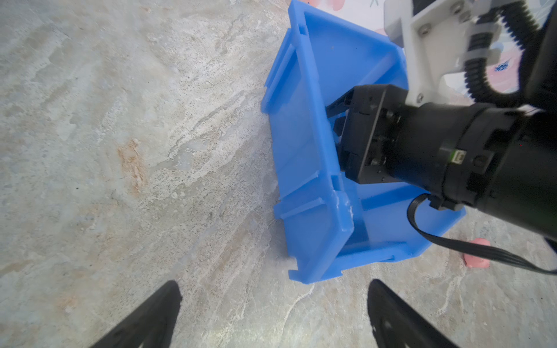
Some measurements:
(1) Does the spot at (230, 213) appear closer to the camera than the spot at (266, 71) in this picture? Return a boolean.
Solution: True
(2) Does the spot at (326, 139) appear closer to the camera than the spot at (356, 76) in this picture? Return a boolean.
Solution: True
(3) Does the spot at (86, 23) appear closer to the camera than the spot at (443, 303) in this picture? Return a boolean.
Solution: True
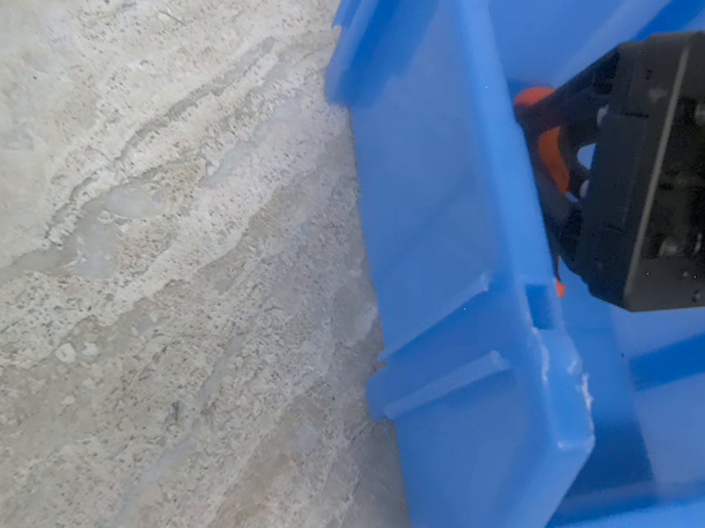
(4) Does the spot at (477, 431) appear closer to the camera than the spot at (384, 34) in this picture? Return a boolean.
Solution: True
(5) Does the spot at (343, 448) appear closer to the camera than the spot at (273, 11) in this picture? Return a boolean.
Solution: True
